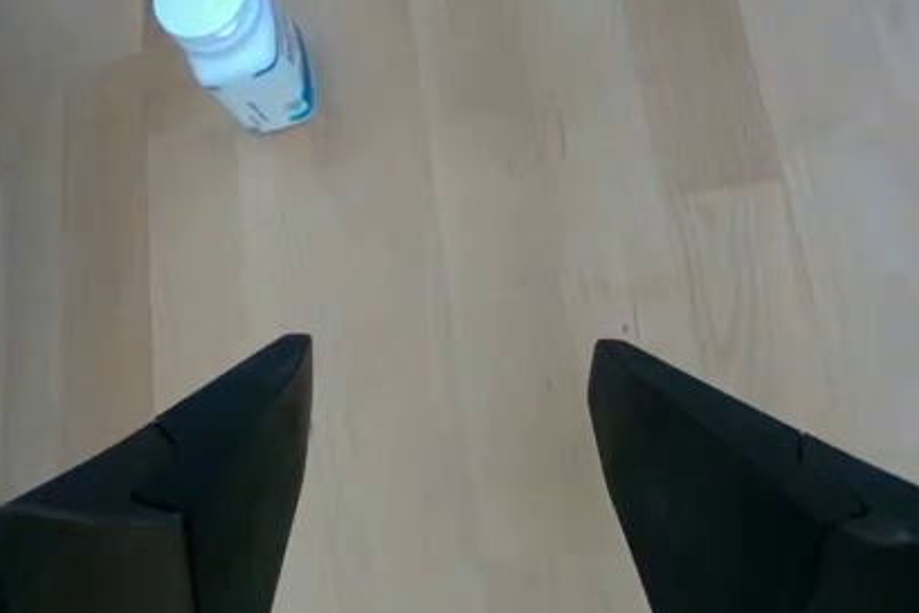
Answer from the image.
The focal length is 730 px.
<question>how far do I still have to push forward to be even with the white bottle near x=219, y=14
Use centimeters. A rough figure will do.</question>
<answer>About 19 cm along the axis.</answer>
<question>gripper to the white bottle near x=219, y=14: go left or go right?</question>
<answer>Easy: left.</answer>
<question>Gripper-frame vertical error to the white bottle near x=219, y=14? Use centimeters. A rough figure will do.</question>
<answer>It's 4 cm up in the gripper's frame.</answer>
